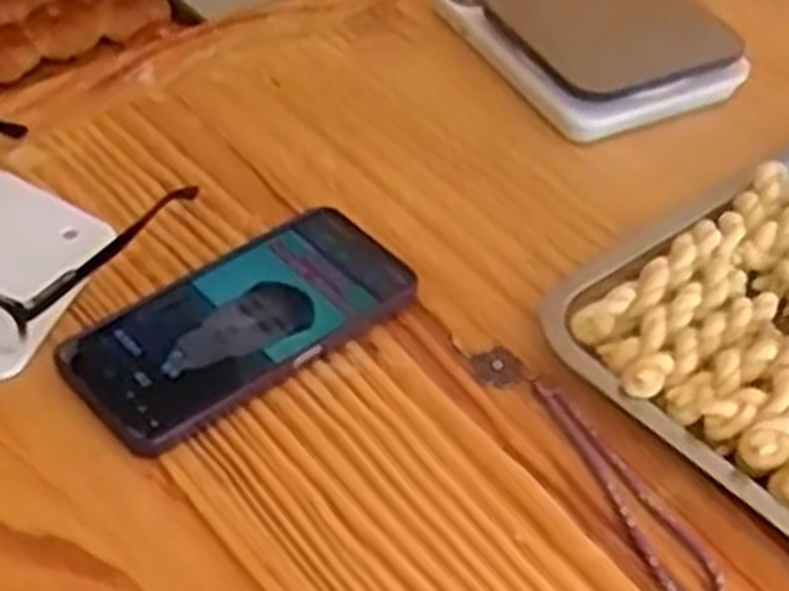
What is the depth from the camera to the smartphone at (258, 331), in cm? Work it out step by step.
Opposite edges: (93, 414), (391, 251)
True span across the view: about 15.7 cm
Span in pixels = sqrt((391 - 93)^2 + (414 - 251)^2) = 340 px
Focal length: about 1150 px
Distance = focal length * true span / span in pixels = 1150 * 15.7 / 340 = 53.1 cm
